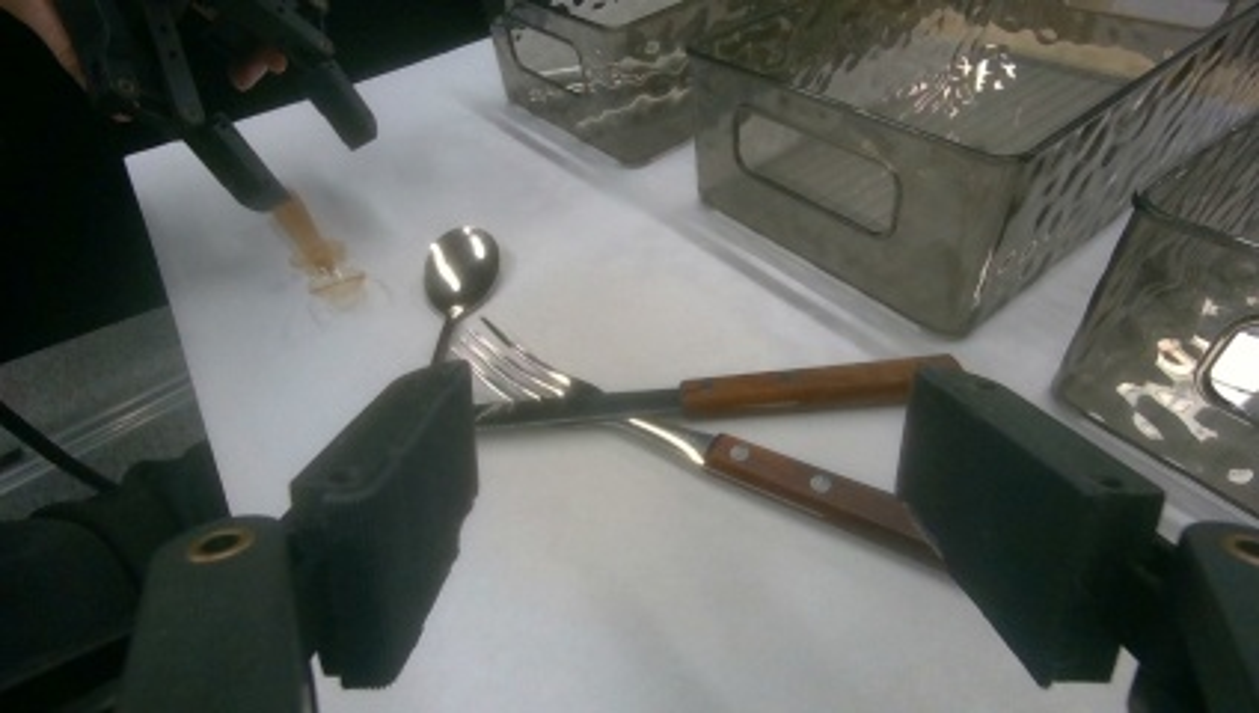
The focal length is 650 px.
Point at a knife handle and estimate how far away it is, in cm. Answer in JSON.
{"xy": [871, 381], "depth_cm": 22.1}
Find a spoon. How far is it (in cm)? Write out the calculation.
Position in the image: (461, 265)
Edge pixels: (429, 295), (485, 295)
Span in pixels = 485 - 429 = 56 px
Actual span ≈ 2.6 cm
Distance = focal length × actual span / span in pixels = 650 × 2.6 / 56 = 30.2 cm
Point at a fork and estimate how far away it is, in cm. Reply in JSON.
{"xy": [853, 506], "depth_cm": 18.9}
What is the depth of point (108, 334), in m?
1.333
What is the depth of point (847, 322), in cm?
25.8
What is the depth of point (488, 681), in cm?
17.6
